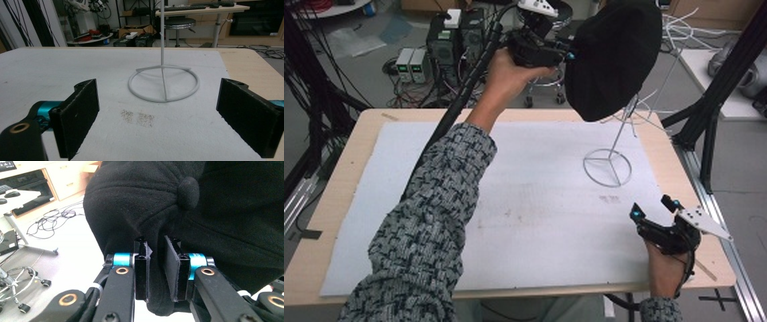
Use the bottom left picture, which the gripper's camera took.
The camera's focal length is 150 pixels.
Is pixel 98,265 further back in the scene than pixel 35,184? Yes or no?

No.

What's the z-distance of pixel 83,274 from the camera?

1.33 metres.

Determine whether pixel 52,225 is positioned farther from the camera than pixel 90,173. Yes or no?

No.

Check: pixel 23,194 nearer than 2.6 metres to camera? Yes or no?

Yes.

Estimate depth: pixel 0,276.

1.03 metres.

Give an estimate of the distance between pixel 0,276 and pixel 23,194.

0.67 metres.

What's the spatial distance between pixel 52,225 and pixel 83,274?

1.10 metres.

